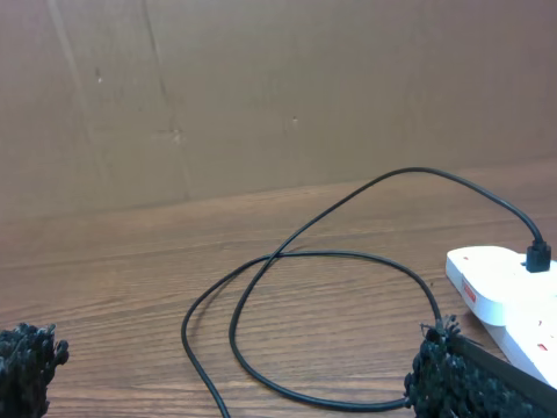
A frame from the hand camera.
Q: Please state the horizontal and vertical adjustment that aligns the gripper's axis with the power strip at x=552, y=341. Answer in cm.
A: right 21.7 centimeters, down 12.1 centimeters
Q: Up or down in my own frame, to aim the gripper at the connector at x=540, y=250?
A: down
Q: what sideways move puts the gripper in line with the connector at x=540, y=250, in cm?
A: right 21.5 centimeters
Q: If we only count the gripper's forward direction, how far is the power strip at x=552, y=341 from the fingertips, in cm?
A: ~12.7 centimeters
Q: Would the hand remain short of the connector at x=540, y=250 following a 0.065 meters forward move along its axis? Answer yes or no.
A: yes
